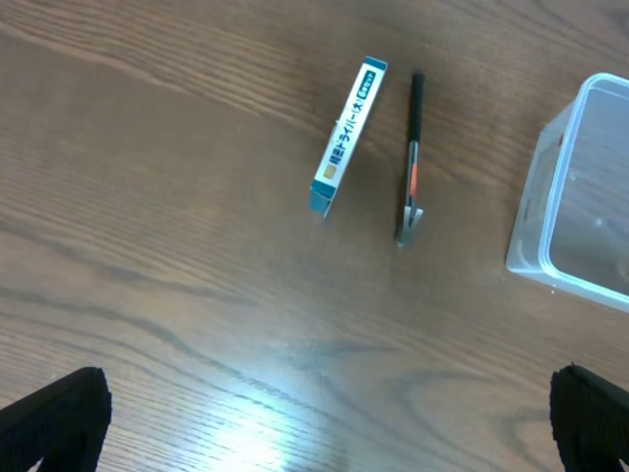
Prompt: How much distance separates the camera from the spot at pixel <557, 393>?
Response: about 84mm

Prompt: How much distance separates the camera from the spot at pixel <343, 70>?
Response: about 456mm

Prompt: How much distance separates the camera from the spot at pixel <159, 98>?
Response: about 453mm

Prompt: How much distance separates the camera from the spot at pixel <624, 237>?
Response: about 423mm

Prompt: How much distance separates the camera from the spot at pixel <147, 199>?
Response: about 437mm

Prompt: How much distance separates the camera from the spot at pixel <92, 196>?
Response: about 438mm

